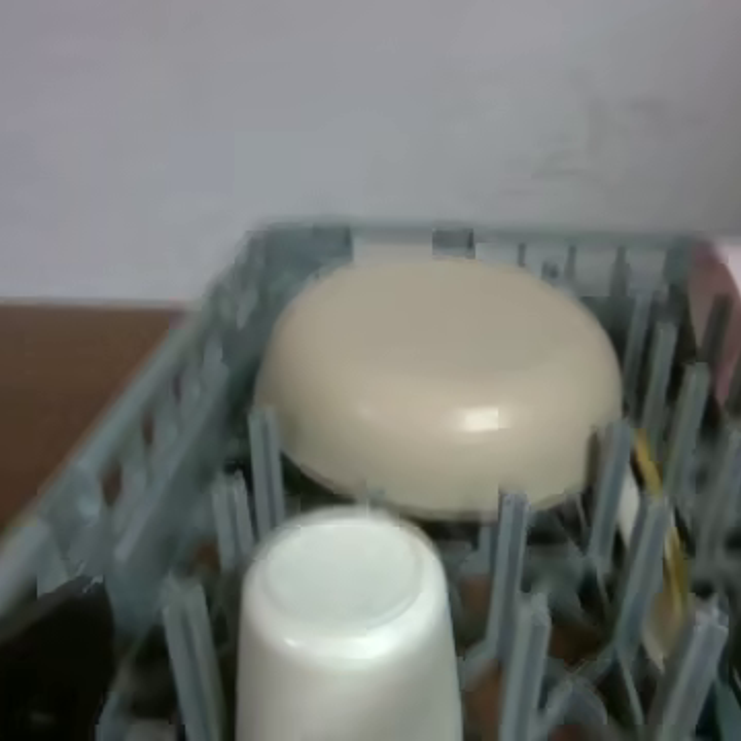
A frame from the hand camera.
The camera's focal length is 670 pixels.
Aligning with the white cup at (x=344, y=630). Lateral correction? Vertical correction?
left 2 centimetres and down 6 centimetres
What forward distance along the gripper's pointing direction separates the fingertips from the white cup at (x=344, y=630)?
~6 centimetres
